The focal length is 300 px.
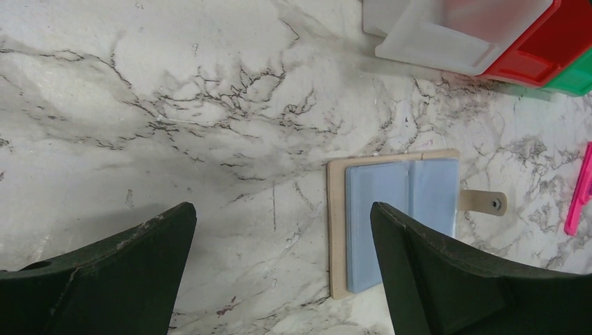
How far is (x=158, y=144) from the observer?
0.158 meters

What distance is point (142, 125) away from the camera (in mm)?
153

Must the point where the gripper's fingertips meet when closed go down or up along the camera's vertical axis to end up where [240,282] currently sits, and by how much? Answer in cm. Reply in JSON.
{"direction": "down", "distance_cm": 5.0}

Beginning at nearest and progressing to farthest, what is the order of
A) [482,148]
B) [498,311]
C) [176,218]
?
[498,311] < [176,218] < [482,148]

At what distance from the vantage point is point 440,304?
0.080 metres

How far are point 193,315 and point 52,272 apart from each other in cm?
12.5

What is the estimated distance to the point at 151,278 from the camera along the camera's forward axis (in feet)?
0.333

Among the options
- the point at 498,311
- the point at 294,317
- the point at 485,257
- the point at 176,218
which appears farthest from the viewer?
the point at 294,317

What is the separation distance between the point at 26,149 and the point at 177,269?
86 mm

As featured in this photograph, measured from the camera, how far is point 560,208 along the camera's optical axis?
44.9 centimetres

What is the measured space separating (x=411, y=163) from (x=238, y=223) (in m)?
0.155

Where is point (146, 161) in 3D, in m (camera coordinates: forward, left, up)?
(0.156, 0.079, 0.005)

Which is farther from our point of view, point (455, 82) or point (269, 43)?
point (455, 82)

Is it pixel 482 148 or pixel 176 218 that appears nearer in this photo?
pixel 176 218

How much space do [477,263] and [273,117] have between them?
0.144m

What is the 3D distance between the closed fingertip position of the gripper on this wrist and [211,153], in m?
0.057

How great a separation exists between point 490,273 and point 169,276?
0.107 meters

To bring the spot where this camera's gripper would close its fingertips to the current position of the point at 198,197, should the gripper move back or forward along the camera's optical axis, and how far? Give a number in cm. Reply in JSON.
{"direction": "forward", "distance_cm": 2.1}

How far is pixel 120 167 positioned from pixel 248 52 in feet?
0.314

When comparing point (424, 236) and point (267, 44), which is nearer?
point (424, 236)

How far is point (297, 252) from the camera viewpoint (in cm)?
20.8

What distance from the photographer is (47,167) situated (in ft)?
0.442

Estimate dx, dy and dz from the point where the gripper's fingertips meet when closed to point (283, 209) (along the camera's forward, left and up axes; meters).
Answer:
(0.051, 0.003, -0.006)

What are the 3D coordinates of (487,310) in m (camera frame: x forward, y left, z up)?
(0.061, -0.039, -0.029)

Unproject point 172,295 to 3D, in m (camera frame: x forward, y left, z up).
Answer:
(0.121, 0.051, -0.050)

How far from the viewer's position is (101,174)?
146mm

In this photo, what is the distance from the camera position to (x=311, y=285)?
8.49 inches
